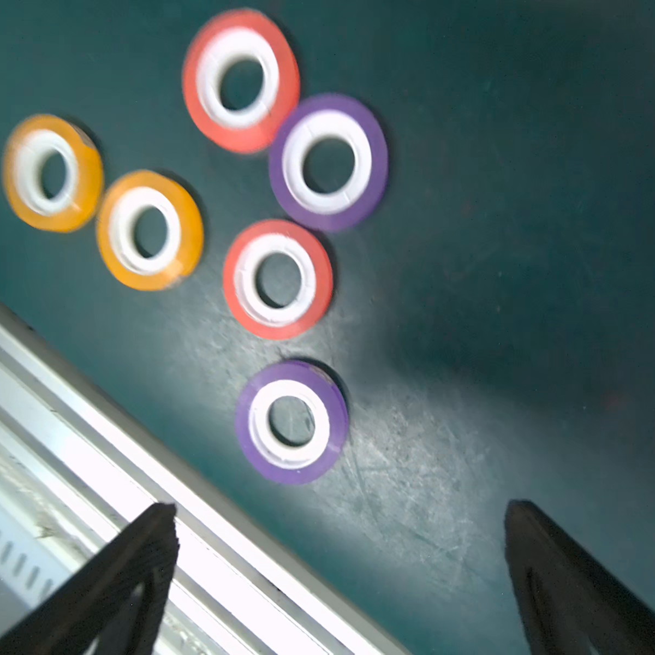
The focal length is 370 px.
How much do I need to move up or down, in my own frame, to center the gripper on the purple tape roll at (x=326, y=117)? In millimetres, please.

up 91 millimetres

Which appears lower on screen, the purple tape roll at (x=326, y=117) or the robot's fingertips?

the robot's fingertips

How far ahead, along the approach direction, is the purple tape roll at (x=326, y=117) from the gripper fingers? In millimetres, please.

127 millimetres

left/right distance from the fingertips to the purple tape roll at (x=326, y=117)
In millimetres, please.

left 6 millimetres

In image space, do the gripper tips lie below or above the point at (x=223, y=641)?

above

